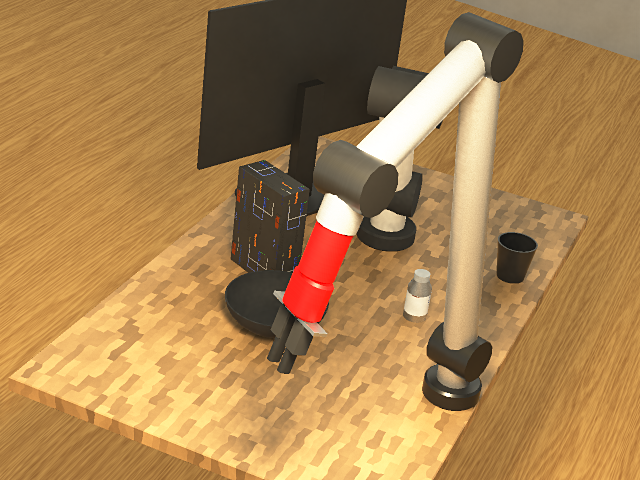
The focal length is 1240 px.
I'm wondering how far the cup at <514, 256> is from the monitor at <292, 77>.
0.59 meters.

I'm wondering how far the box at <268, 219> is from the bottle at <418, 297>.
0.32 meters.

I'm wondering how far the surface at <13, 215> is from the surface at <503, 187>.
1.72 meters.

